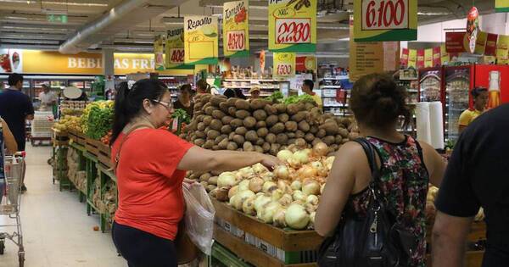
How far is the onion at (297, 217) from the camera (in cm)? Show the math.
Edge pixels: (297, 203), (297, 229)
Physical span ≈ 12.3 cm
Span in pixels = 229 - 203 = 26 px
Focal length ≈ 640 px
Depth = focal length · physical span / span in pixels = 640 · 12.3 / 26 = 302.8 cm
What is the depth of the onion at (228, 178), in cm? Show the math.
Edge pixels: (216, 180), (236, 180)
Physical span ≈ 12.7 cm
Span in pixels = 236 - 216 = 20 px
Depth = focal length · physical span / span in pixels = 640 · 12.7 / 20 = 406.4 cm
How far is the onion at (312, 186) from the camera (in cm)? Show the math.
Edge pixels: (301, 187), (320, 187)
Physical span ≈ 10.1 cm
Span in pixels = 320 - 301 = 19 px
Depth = focal length · physical span / span in pixels = 640 · 10.1 / 19 = 340.2 cm
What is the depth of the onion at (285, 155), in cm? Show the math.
Edge pixels: (276, 154), (292, 154)
Physical span ≈ 11.1 cm
Span in pixels = 292 - 276 = 16 px
Depth = focal length · physical span / span in pixels = 640 · 11.1 / 16 = 444.0 cm
